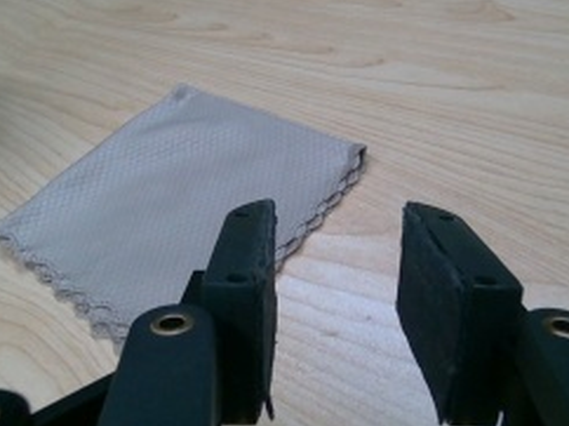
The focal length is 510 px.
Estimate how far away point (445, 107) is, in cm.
24.1
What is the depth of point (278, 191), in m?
0.22
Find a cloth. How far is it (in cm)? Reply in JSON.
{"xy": [154, 198], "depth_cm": 23.5}
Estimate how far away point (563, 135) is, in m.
0.21
